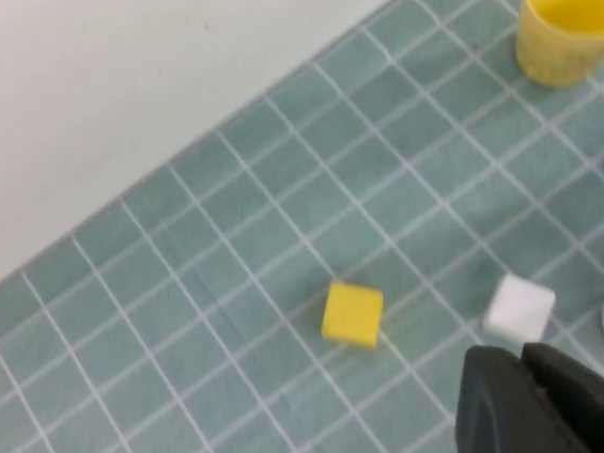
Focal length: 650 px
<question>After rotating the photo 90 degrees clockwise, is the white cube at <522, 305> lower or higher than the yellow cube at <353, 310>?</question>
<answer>Lower</answer>
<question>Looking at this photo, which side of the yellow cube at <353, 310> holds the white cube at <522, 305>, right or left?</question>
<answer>Right</answer>
